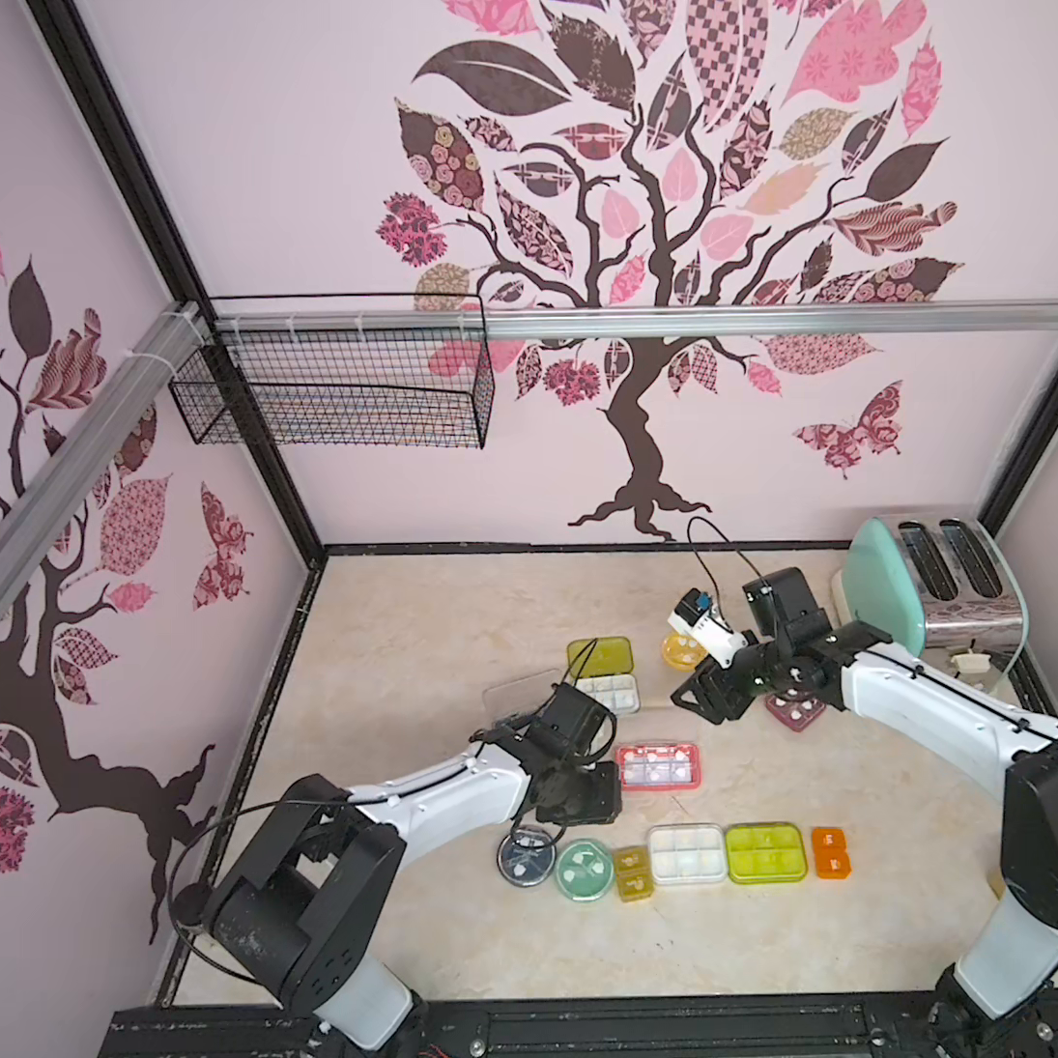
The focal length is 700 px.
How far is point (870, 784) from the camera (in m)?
0.952
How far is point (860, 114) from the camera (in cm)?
78.4
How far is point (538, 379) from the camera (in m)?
1.036
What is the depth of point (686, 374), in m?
1.046
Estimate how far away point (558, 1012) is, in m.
0.781
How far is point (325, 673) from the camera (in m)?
1.080
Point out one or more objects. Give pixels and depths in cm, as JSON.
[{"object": "white square pillbox", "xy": [684, 852], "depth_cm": 87.9}, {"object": "yellow small pillbox", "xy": [636, 879], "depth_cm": 84.5}, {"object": "green round pillbox", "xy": [584, 868], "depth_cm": 86.4}, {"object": "lime green square pillbox", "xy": [757, 852], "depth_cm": 88.1}, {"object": "orange two-cell pillbox", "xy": [833, 860], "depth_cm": 86.4}, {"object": "left aluminium rail", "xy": [180, 328], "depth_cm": 85.1}]
